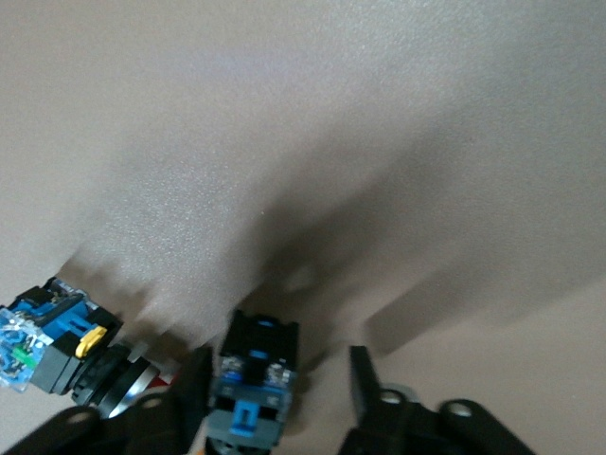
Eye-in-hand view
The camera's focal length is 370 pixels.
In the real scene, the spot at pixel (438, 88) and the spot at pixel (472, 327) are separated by 10 centimetres, point to point.
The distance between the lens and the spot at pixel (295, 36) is 12 centimetres.
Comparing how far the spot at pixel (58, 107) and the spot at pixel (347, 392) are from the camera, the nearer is the spot at pixel (58, 107).
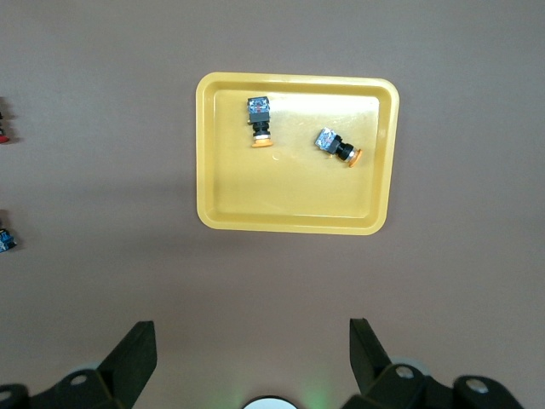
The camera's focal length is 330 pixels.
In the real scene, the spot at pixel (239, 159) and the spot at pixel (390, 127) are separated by 26 centimetres, point to point.
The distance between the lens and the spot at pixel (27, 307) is 66 centimetres.
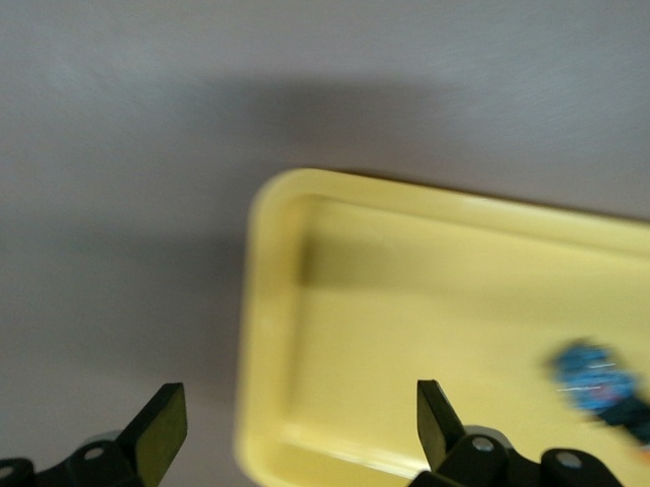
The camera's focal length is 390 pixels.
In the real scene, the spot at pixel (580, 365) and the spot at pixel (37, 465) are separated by 52 centimetres, point to point.
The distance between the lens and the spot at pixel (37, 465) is 41 centimetres.
